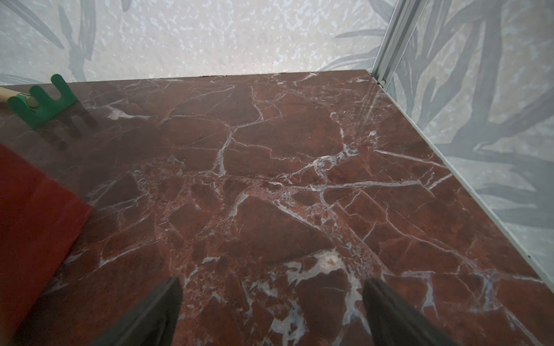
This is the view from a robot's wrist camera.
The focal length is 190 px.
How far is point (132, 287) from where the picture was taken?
From where the picture was taken, point (132, 287) is about 0.158 meters away.
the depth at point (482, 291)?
From where the picture was taken, point (482, 291) is about 0.158 meters away.
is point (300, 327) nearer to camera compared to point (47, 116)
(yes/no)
yes
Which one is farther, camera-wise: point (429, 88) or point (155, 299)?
Depth comparison of point (429, 88) and point (155, 299): the farther is point (429, 88).
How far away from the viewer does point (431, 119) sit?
The camera sees point (431, 119) at a depth of 0.330 meters.
